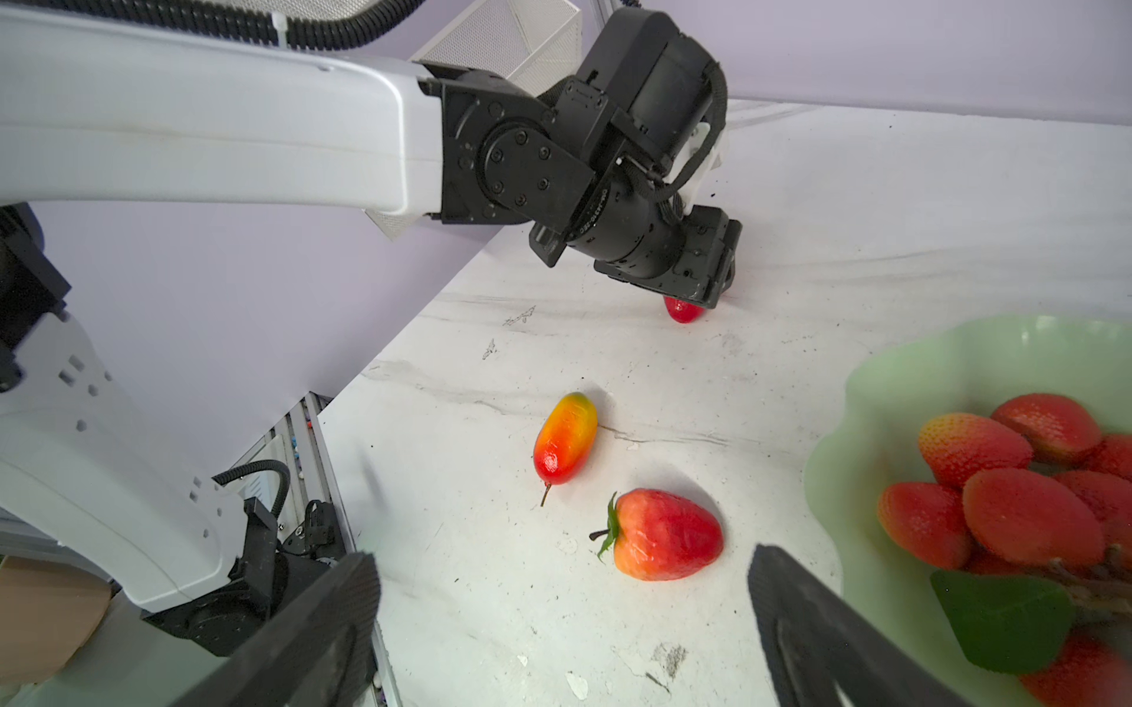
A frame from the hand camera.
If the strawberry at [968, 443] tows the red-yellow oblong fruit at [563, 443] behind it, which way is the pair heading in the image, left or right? right
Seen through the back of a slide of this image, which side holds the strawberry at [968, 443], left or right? left
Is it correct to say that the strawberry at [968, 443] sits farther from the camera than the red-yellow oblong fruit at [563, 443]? no
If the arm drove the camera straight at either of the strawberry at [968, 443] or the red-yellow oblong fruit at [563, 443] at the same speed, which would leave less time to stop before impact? the strawberry
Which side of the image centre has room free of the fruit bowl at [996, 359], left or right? left
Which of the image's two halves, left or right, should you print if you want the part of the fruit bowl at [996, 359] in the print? right
